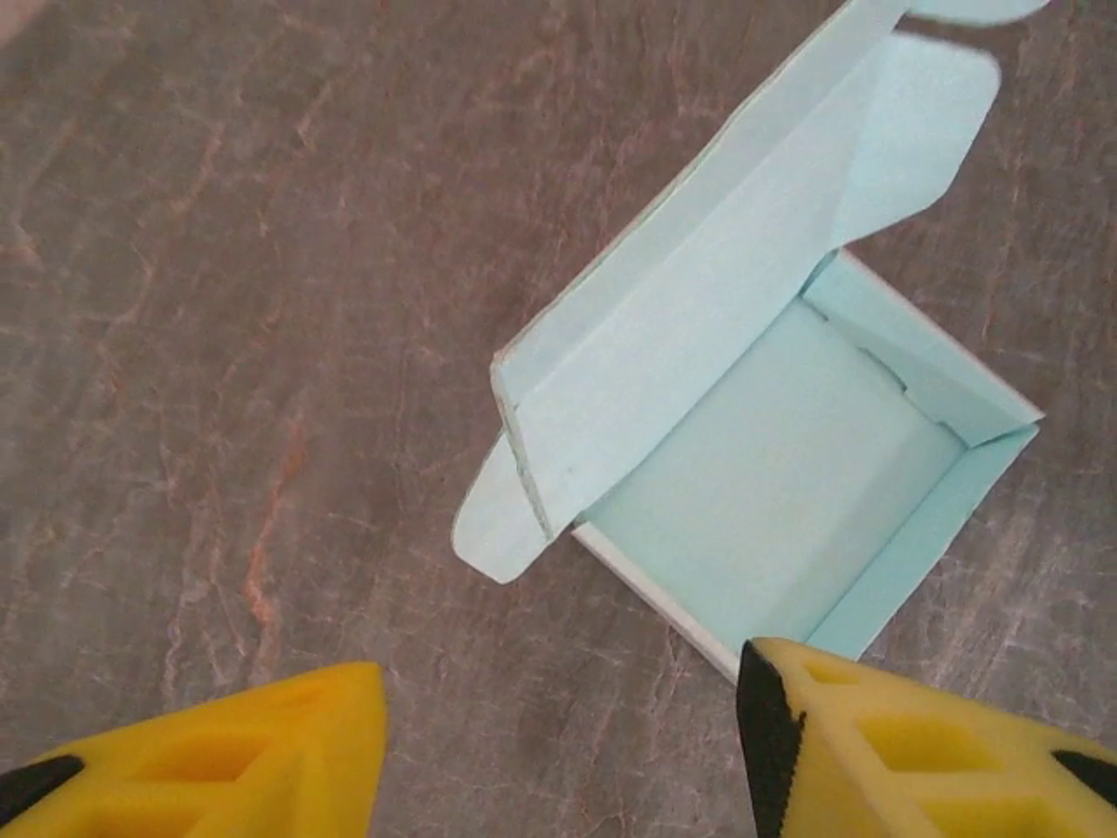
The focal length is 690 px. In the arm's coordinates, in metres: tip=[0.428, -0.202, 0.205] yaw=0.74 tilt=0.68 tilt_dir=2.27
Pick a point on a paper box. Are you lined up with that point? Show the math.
Paper box: pixel (768, 454)
Going straight down, the gripper lands at: (547, 610)
Offset right in the picture ≈ 0.095 m
Offset up in the picture ≈ 0.064 m
Picture right, in the arm's axes = (cos(yaw), sin(yaw)) = (cos(0.74), sin(0.74)) = (0.738, 0.674)
Picture up, in the arm's axes = (-sin(yaw), cos(yaw)) = (-0.674, 0.738)
Move = offset right × picture right + offset up × picture up = 0.095 × (0.738, 0.674) + 0.064 × (-0.674, 0.738) = (0.027, 0.111) m
Goal = tip + move = (0.428, -0.202) + (0.027, 0.111) = (0.455, -0.091) m
Length of the move = √(0.027² + 0.111²) = 0.114 m
Lined up (within 0.02 m)? 0.114 ≥ 0.02, so no
